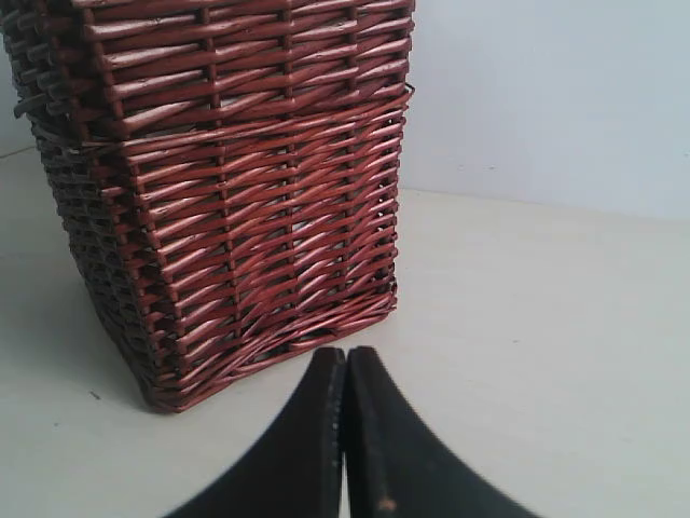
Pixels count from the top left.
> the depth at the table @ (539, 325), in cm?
46.3 cm or so.
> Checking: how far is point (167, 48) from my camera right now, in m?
I'd estimate 0.263 m.
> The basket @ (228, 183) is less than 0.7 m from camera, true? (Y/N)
Y.
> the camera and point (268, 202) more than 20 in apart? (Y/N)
N.
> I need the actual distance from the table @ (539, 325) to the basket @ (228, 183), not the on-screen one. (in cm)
approx 30.1 cm
